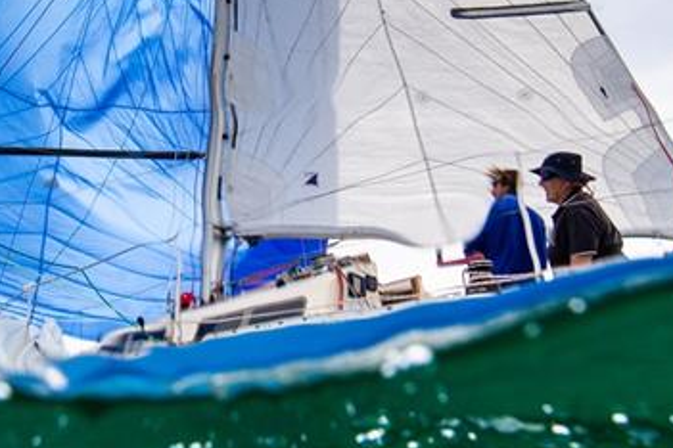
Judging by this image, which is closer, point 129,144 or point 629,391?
point 629,391

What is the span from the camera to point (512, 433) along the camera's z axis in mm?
2658

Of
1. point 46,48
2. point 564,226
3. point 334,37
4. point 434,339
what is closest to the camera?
point 434,339

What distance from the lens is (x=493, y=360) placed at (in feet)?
7.62

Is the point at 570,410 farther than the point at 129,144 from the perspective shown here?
No

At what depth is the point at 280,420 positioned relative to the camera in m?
2.55

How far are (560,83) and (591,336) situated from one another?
5365 mm

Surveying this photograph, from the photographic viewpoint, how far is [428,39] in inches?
285

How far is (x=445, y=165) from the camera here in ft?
22.8

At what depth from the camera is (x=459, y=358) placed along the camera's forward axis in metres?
2.31

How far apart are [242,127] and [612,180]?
3.07 meters

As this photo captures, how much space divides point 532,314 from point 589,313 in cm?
14

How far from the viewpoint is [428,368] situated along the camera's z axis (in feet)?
7.72

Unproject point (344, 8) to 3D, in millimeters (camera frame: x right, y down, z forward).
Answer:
(57, -1781, 7254)

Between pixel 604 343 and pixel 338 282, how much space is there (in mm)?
3159

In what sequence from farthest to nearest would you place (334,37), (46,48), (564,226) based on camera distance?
(46,48), (334,37), (564,226)

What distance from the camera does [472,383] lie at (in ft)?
7.94

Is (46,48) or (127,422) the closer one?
(127,422)

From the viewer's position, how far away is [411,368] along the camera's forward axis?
2.36 meters

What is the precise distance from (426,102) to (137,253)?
4726mm

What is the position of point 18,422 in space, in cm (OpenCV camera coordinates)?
(-94, 59, 244)

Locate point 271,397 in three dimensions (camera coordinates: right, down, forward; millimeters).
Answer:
(-189, 503, 2431)

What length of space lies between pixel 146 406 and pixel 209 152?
15.3 ft
